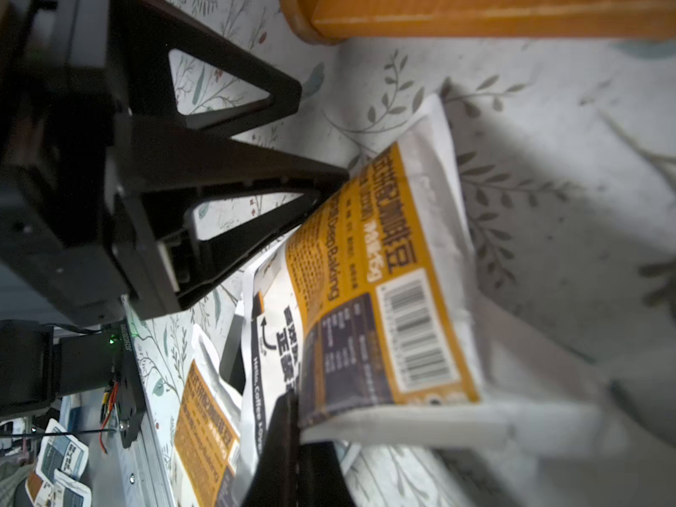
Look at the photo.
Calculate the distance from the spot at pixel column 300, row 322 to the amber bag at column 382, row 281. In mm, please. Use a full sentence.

The straight-line distance between the spot at pixel column 300, row 322 and the amber bag at column 382, row 281 is 39 millimeters.

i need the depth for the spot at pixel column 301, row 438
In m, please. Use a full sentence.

Seen from the camera, the spot at pixel column 301, row 438 lies at a depth of 0.073 meters.

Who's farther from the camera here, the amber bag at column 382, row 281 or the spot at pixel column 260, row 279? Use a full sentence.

Between the amber bag at column 382, row 281 and the spot at pixel column 260, row 279, the object deeper in the scene is the spot at pixel column 260, row 279.

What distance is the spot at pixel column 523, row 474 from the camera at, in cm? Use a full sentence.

The spot at pixel column 523, row 474 has a depth from the camera of 8.5 centimeters.

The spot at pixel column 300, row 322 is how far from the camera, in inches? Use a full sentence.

Relative to the camera, the spot at pixel column 300, row 322 sits at a depth of 3.9 inches.

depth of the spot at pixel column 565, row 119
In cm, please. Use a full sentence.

The estimated depth of the spot at pixel column 565, row 119 from the camera is 8.3 centimeters.

